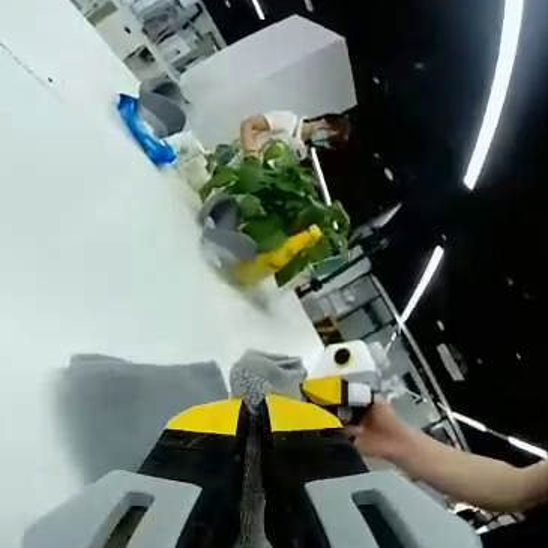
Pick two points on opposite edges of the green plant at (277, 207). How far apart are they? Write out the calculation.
Physical size ≈ 36.9 cm
Opposite edges: (222, 146), (323, 259)
Size in pixels = √((323 − 222)² + (259 − 146)²) = 152 px
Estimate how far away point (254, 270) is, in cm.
67.3
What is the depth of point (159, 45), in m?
2.783
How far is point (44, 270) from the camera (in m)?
0.177
